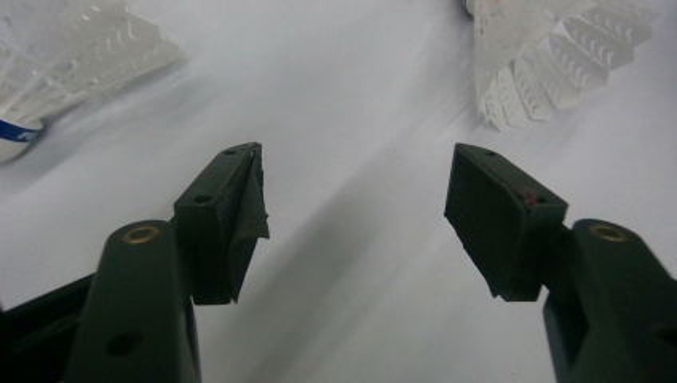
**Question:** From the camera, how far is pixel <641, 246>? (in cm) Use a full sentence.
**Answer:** The camera is separated from pixel <641, 246> by 6.9 cm.

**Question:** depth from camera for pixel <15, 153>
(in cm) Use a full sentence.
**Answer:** The estimated depth of pixel <15, 153> from the camera is 12.5 cm.

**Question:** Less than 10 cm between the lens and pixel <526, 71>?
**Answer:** No

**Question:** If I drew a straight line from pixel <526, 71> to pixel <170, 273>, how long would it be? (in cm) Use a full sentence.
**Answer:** As the crow flies, pixel <526, 71> to pixel <170, 273> is 17.1 cm.

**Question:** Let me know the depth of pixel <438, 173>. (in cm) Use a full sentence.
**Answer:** Pixel <438, 173> lies at roughly 15.2 cm from the camera.

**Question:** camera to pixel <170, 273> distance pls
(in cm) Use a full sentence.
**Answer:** The distance between the lens and pixel <170, 273> is 6.3 cm.

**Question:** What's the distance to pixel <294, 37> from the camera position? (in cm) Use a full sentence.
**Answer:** Looking through the camera, pixel <294, 37> is about 15.7 cm away.

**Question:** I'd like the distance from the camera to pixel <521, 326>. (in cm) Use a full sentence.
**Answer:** From the lens, pixel <521, 326> is about 14.1 cm away.

